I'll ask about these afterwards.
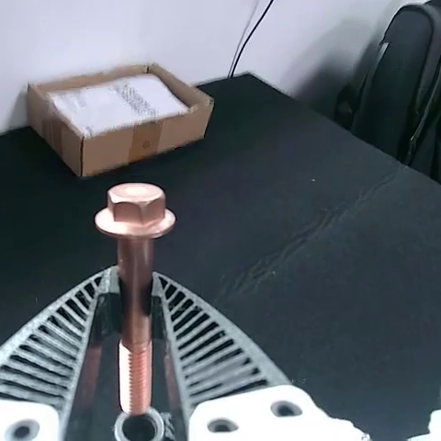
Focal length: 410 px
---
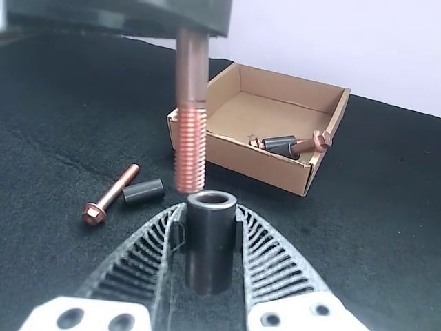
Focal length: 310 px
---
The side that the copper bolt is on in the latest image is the right.
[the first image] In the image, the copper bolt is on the left.
